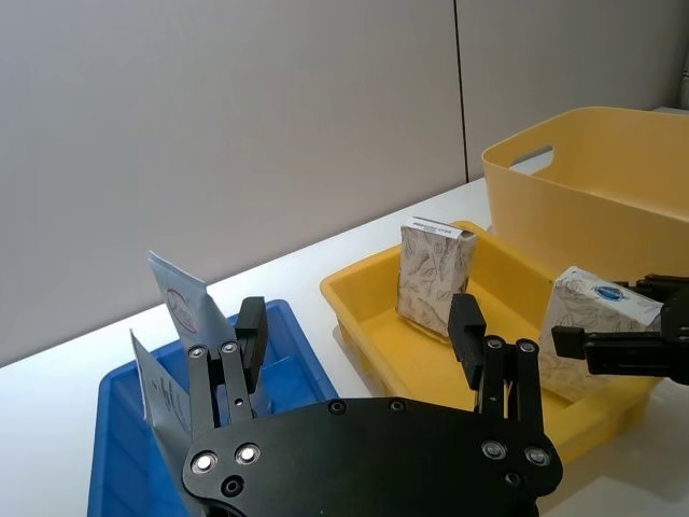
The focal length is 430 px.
The distance from the camera to the blue bin seen at (307, 351) is 357 millimetres.
Comparing the surface at (629, 483) and the surface at (307, 256), the more distant object is the surface at (307, 256).
Seen from the camera, the surface at (510, 299) lies at a depth of 430 millimetres.
Between the surface at (174, 84) and the surface at (443, 27), the one lying at greater depth is the surface at (443, 27).
The camera's distance to the surface at (530, 320) comes out to 413 millimetres.
Measured in 3D, the distance from the surface at (510, 299) to the blue bin seen at (307, 351) is 217 millimetres.
From the surface at (530, 320) to the surface at (443, 27) it is 400 millimetres.
